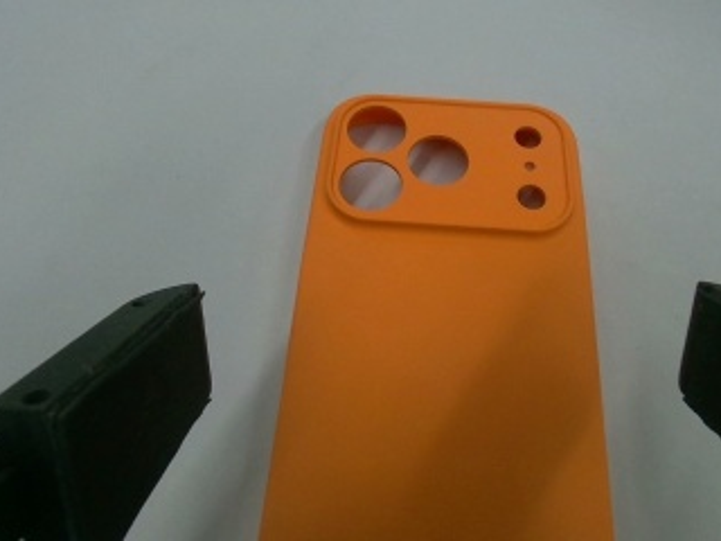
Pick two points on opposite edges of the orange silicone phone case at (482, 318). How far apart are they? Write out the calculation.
True span ~ 7.5 cm
Endpoints: (294, 318), (593, 318)
Apparent span = 593 - 294 = 299 px
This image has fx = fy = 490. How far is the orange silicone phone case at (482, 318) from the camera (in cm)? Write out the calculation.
Depth = focal length * true span / apparent span = 490 * 7.5 / 299 = 12.3 cm
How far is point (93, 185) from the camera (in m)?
0.150
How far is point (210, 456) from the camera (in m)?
0.120
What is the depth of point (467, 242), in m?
0.131
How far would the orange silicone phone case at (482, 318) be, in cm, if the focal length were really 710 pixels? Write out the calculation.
Depth = focal length * true span / apparent span = 710 * 7.5 / 299 = 17.8 cm
